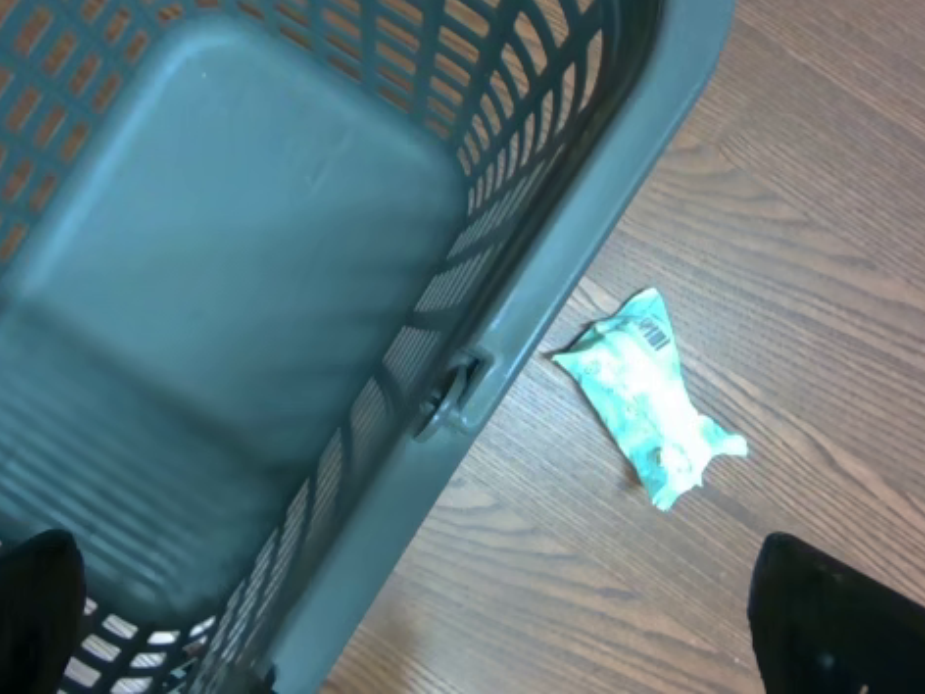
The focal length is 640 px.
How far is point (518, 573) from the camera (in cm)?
43.6
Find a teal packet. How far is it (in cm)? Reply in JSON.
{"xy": [622, 361], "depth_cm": 43.8}
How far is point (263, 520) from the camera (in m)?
0.415
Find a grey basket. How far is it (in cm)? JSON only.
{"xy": [194, 224], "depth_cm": 41.7}
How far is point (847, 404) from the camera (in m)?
0.437
